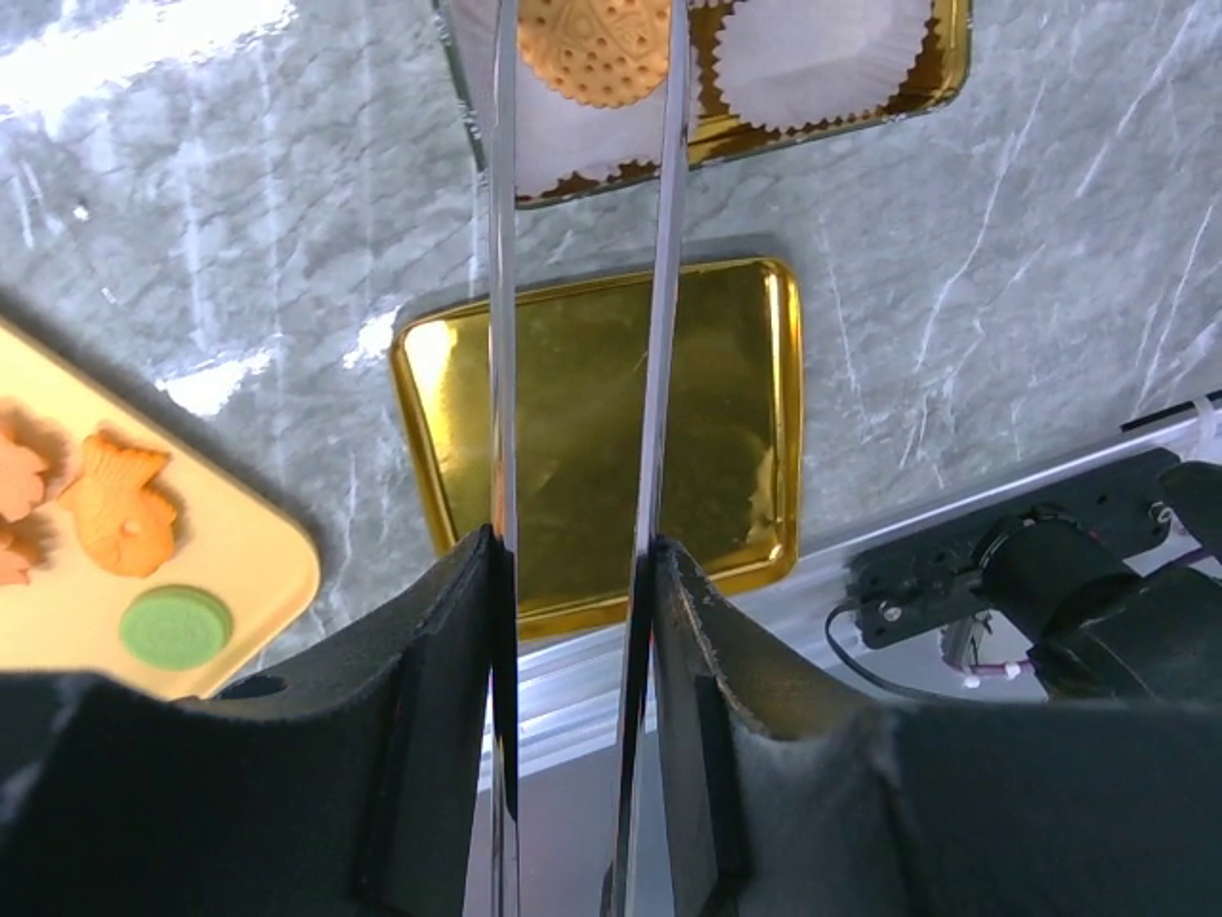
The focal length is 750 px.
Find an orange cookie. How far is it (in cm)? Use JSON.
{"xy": [125, 520], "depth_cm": 30.6}
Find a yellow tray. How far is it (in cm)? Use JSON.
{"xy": [239, 553], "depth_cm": 33.8}
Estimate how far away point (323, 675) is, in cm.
7.8
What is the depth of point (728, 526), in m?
0.388
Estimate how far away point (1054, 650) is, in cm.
34.7
